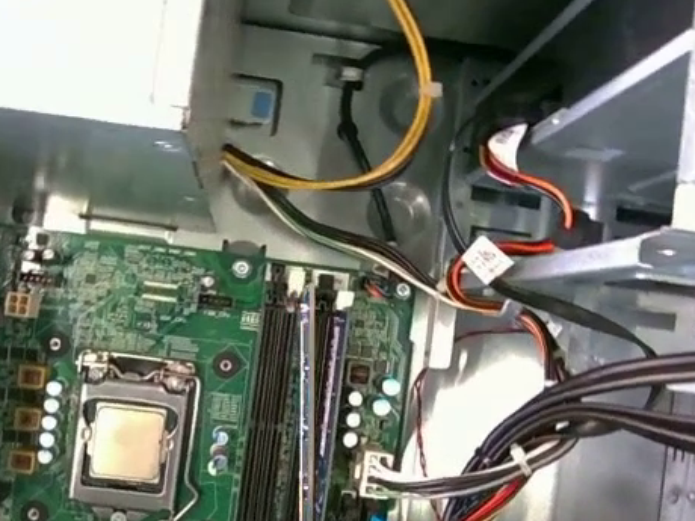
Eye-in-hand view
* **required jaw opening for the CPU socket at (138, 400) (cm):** 4.8
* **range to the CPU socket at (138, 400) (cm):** 25.7
